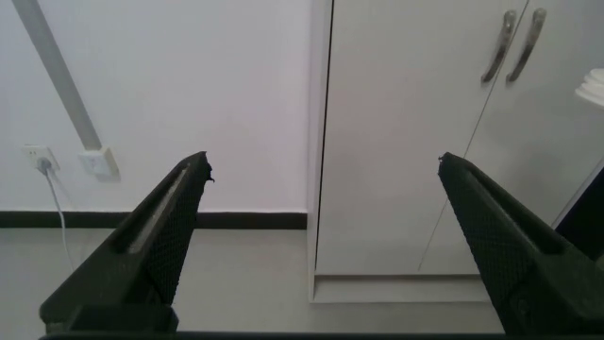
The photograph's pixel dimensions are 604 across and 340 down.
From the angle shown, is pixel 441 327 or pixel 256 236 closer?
pixel 441 327

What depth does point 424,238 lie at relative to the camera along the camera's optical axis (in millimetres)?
585

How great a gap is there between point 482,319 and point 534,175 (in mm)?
409

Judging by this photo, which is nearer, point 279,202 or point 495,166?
point 495,166

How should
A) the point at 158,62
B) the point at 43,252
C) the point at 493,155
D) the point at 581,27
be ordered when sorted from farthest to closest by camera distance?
the point at 43,252, the point at 158,62, the point at 493,155, the point at 581,27

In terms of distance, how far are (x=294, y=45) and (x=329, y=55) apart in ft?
0.839

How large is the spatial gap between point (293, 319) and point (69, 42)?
720mm

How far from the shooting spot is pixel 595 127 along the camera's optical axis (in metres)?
0.439

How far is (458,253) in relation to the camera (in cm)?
63.2

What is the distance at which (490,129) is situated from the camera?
1.425 ft

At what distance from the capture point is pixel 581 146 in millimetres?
458

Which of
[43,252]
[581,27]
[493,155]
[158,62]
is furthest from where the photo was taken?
[43,252]

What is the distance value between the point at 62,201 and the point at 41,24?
0.454m

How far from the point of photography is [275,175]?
0.771m

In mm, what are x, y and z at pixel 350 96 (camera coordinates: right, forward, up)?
(63, 390, 96)

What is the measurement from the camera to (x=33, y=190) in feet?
2.510

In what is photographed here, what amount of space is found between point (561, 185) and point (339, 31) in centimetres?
46.2

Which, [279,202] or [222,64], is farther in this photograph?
[279,202]

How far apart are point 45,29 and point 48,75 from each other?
0.081 m

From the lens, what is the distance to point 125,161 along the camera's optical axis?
725mm

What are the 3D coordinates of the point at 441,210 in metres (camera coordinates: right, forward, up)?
(0.246, 0.536, -0.066)

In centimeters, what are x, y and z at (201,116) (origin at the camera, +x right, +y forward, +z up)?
(-21.7, 66.5, 12.2)

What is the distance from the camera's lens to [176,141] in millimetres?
698
